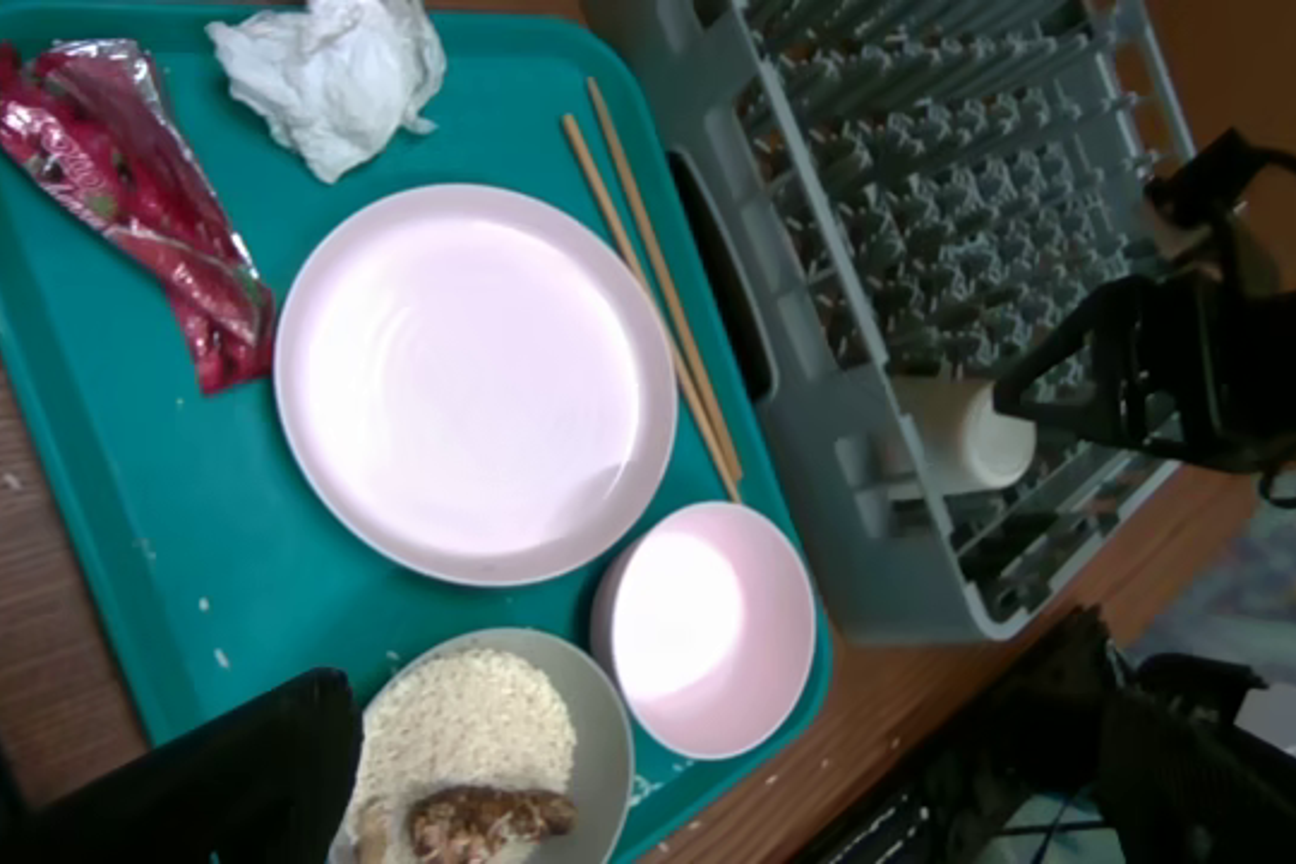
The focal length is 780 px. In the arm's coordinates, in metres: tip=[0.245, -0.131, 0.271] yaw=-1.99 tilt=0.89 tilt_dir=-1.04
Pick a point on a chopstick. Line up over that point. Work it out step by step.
Chopstick: pixel (570, 121)
Going straight down, the gripper lands at: (328, 641)
Gap right in the image ≈ 0.086 m
Gap up in the image ≈ 0.272 m
Image right, in the arm's axes = (cos(yaw), sin(yaw)) = (cos(-1.99), sin(-1.99)) = (-0.407, -0.913)
Image up, in the arm's axes = (-sin(yaw), cos(yaw)) = (0.913, -0.407)
Move = gap right * image right + gap up * image up = 0.086 * (-0.407, -0.913) + 0.272 * (0.913, -0.407) = (0.213, -0.189) m
New position = tip + move = (0.245, -0.131) + (0.213, -0.189) = (0.458, -0.320) m
Length of the move = sqrt(0.213^2 + (-0.189)^2) = 0.285 m
Lined up already (within 0.02 m)? 0.285 >= 0.02, so no
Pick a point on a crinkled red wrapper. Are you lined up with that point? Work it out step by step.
Crinkled red wrapper: pixel (73, 111)
Going straight down, the gripper lands at: (328, 641)
Gap right in the image ≈ -0.109 m
Gap up in the image ≈ 0.187 m
Image right, in the arm's axes = (cos(yaw), sin(yaw)) = (cos(-1.99), sin(-1.99)) = (-0.407, -0.913)
Image up, in the arm's axes = (-sin(yaw), cos(yaw)) = (0.913, -0.407)
Move = gap right * image right + gap up * image up = -0.109 * (-0.407, -0.913) + 0.187 * (0.913, -0.407) = (0.215, 0.023) m
New position = tip + move = (0.245, -0.131) + (0.215, 0.023) = (0.460, -0.108) m
Length of the move = sqrt(0.215^2 + 0.023^2) = 0.216 m
Lined up (within 0.02 m)? 0.216 >= 0.02, so no
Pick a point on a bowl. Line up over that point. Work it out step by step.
Bowl: pixel (702, 639)
Going straight down, the gripper lands at: (328, 641)
Gap right in the image ≈ 0.179 m
Gap up in the image ≈ 0.000 m
Image right, in the arm's axes = (cos(yaw), sin(yaw)) = (cos(-1.99), sin(-1.99)) = (-0.407, -0.913)
Image up, in the arm's axes = (-sin(yaw), cos(yaw)) = (0.913, -0.407)
Move = gap right * image right + gap up * image up = 0.179 * (-0.407, -0.913) + 0.000 * (0.913, -0.407) = (-0.073, -0.163) m
New position = tip + move = (0.245, -0.131) + (-0.073, -0.163) = (0.172, -0.294) m
Length of the move = sqrt((-0.073)^2 + (-0.163)^2) = 0.179 m
Lined up already (within 0.02 m)? 0.179 >= 0.02, so no
